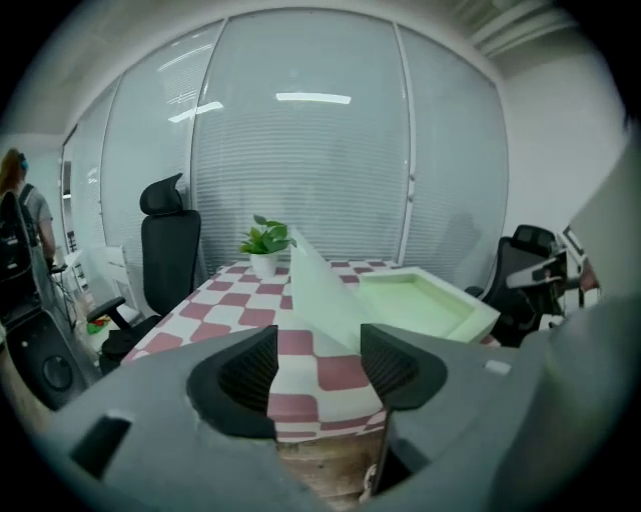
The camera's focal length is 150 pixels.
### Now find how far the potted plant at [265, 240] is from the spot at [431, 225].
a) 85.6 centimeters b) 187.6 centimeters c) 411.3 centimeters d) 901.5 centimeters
a

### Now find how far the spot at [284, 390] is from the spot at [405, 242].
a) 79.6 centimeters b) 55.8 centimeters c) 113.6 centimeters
a

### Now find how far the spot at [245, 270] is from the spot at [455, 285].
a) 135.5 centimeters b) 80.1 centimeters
a

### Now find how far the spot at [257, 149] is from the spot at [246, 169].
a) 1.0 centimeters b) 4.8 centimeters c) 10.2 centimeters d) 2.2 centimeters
c

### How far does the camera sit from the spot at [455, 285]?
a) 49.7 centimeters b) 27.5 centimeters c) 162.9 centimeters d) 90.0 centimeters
d

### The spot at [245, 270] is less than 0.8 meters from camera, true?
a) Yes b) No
a

